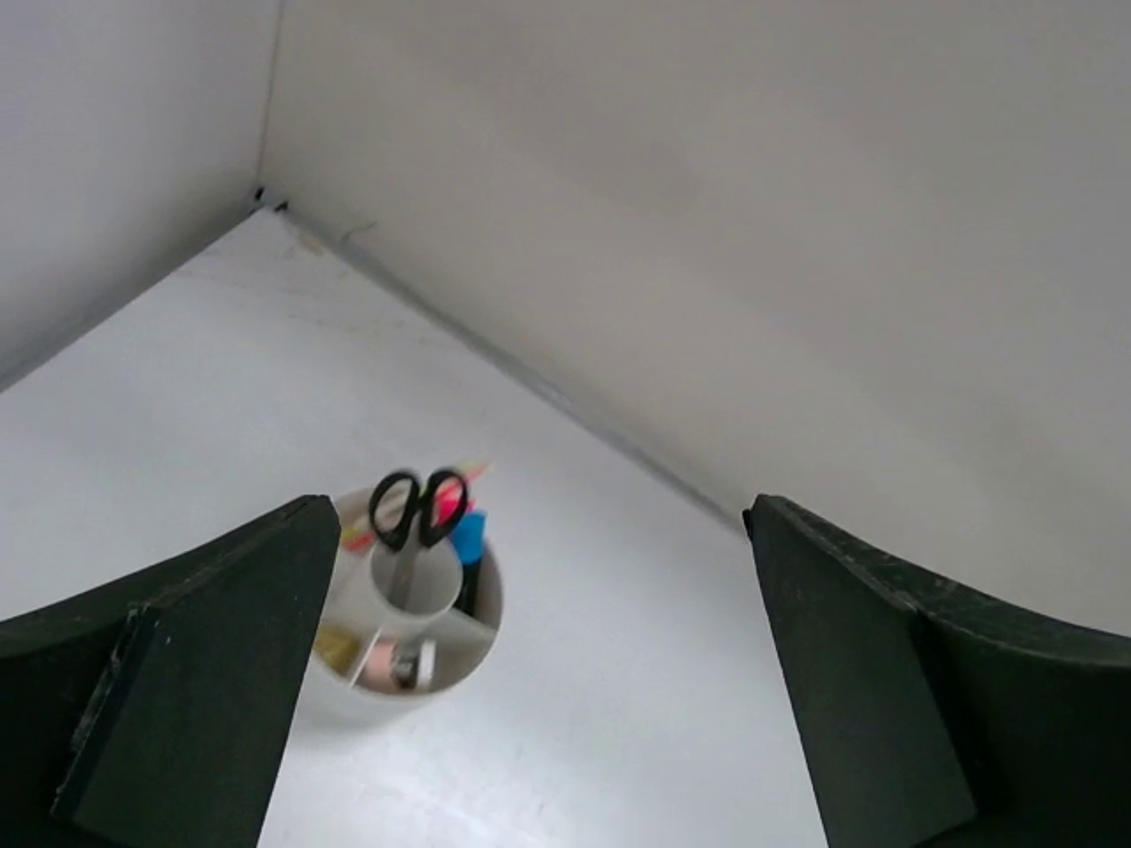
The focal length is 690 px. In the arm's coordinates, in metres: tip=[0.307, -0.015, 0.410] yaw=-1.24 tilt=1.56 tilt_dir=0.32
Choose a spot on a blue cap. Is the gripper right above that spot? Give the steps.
Blue cap: pixel (469, 534)
Spot straight below the gripper: (231, 806)
Error right in the image ≈ 0.094 m
Error up in the image ≈ 0.162 m
Image right, in the arm's axes = (cos(yaw), sin(yaw)) = (cos(-1.24), sin(-1.24)) = (0.325, -0.946)
Image up, in the arm's axes = (-sin(yaw), cos(yaw)) = (0.946, 0.325)
Move = error right × image right + error up × image up = 0.094 × (0.325, -0.946) + 0.162 × (0.946, 0.325) = (0.184, -0.036) m
New position = tip + move = (0.307, -0.015) + (0.184, -0.036) = (0.491, -0.051) m
Distance to move = √(0.184² + (-0.036)²) = 0.187 m
Lined up (within 0.02 m)? 0.187 ≥ 0.02, so no
